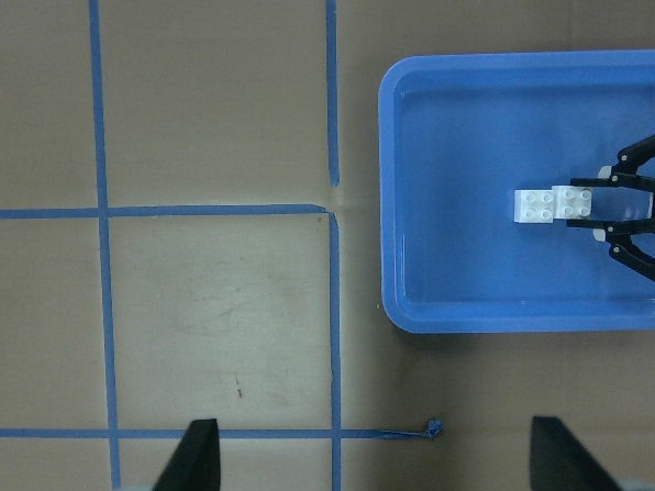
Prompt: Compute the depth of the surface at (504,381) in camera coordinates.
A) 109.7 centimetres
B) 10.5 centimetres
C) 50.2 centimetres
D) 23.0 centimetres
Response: C) 50.2 centimetres

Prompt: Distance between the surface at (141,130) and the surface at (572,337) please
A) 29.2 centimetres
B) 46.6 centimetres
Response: B) 46.6 centimetres

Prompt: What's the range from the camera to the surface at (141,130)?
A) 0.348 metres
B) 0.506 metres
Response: B) 0.506 metres

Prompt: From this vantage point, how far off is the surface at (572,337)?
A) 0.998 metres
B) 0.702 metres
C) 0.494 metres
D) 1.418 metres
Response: C) 0.494 metres

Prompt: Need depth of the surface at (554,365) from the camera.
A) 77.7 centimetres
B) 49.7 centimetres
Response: B) 49.7 centimetres

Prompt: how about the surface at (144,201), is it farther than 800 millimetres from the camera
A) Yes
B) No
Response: B) No

